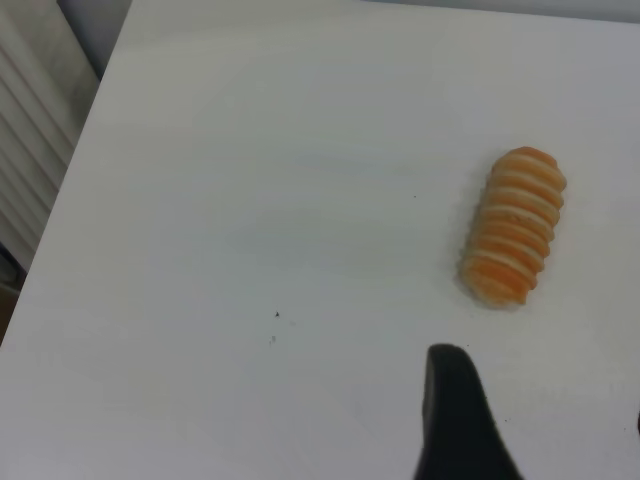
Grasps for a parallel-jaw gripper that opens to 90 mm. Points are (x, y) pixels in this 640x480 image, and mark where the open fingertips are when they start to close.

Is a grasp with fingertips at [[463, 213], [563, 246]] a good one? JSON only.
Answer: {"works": true}

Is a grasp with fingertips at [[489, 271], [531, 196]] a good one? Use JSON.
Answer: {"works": false, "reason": "too_narrow"}

